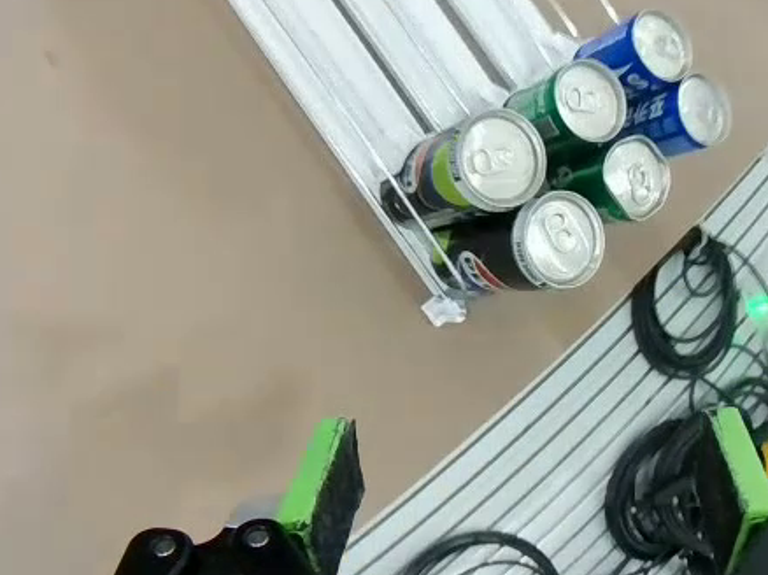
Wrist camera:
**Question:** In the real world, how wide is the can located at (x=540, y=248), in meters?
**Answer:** 0.042m

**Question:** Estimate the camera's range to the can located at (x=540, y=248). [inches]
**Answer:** 13.3in

